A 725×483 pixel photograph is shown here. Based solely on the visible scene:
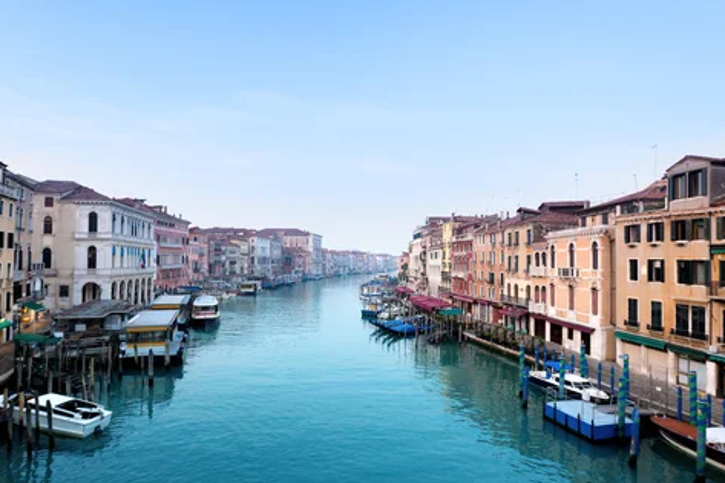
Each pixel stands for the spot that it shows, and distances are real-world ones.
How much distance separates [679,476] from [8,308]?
150 feet

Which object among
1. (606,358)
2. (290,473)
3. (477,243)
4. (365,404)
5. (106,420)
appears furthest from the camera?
(477,243)

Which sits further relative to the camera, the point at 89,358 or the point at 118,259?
the point at 118,259

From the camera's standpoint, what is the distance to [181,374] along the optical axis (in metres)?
38.8

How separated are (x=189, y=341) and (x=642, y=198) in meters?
44.5

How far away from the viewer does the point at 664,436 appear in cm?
2502

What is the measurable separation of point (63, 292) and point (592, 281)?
52.9 m

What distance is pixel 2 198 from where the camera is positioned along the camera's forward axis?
37954 mm

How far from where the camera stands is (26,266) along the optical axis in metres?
45.2

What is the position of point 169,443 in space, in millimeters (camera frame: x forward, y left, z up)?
(24240, 9492, -9949)

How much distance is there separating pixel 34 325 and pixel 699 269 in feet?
169

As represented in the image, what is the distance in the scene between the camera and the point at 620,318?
36875 mm

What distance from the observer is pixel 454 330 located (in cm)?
6047

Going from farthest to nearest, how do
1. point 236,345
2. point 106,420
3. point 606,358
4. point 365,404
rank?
point 236,345, point 606,358, point 365,404, point 106,420

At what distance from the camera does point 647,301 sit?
34317mm

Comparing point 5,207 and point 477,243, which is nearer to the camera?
point 5,207

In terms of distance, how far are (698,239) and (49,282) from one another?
193 feet

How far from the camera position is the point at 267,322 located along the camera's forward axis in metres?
71.9

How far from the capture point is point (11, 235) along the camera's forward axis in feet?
132

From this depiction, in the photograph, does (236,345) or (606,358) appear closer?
(606,358)

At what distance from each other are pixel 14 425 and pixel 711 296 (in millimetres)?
37398

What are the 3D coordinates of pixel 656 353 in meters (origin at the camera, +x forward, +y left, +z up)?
(33.42, -18.65, -7.16)

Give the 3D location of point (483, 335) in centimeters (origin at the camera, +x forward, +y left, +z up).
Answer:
(5380, -1255, -982)
